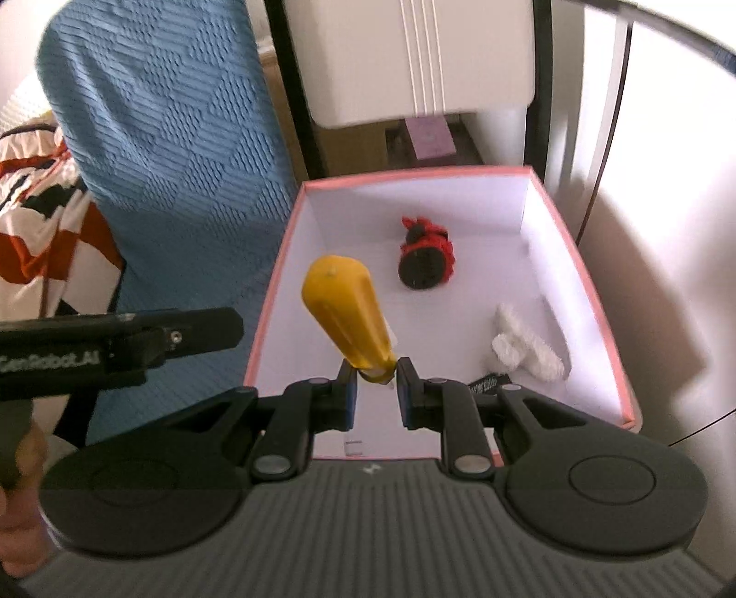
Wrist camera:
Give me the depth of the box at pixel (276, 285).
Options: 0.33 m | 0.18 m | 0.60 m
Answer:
0.33 m
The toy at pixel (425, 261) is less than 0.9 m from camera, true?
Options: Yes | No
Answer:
Yes
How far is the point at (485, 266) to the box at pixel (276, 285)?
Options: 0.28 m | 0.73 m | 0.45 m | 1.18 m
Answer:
0.28 m
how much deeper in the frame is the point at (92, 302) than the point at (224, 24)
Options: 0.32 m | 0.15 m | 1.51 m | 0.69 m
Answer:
0.15 m
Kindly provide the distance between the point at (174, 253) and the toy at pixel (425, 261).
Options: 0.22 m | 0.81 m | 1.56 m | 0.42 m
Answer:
0.42 m
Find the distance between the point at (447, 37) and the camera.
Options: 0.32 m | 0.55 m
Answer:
0.32 m
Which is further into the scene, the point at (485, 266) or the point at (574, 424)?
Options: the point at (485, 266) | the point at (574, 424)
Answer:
the point at (485, 266)
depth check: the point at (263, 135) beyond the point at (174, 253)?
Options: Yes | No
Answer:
No
